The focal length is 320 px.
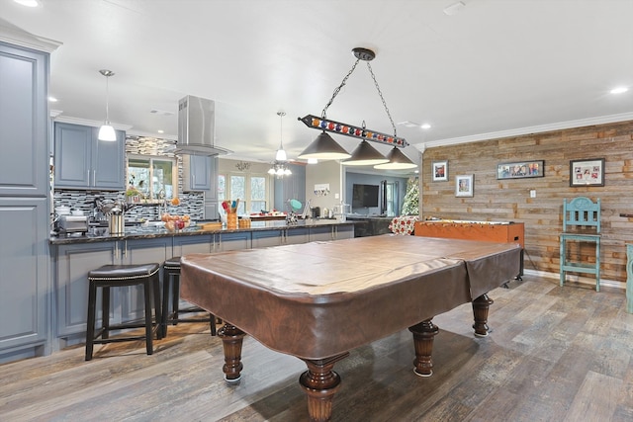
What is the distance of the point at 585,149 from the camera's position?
4758mm

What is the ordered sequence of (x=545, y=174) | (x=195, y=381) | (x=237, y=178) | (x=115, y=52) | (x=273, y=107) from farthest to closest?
(x=237, y=178) → (x=545, y=174) → (x=273, y=107) → (x=115, y=52) → (x=195, y=381)

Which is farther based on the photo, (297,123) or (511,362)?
(297,123)

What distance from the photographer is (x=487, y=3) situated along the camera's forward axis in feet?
6.64

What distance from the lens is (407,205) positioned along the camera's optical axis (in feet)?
36.3

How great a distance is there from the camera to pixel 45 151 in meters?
2.50

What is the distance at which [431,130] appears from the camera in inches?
218

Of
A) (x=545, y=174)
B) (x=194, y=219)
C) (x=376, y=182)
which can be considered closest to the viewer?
(x=545, y=174)

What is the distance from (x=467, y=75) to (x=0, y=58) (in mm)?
3840

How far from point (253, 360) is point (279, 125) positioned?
3.83 metres

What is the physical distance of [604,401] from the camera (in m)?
1.86

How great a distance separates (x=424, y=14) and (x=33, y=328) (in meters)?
3.56

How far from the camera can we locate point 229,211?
12.7 feet

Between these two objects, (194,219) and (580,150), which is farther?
(194,219)

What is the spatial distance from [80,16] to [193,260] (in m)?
1.84

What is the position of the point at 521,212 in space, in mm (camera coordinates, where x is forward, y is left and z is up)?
(5375, -3409, -33)

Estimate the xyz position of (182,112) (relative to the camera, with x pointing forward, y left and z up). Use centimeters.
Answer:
(377, 156, 115)

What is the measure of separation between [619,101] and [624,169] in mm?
1129

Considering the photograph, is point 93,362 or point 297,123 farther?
point 297,123

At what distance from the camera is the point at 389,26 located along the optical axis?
228 centimetres

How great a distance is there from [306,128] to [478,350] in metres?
4.21

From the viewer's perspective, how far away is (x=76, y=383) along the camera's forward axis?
203 centimetres

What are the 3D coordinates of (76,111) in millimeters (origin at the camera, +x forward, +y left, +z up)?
(4520, 3350, 1395)
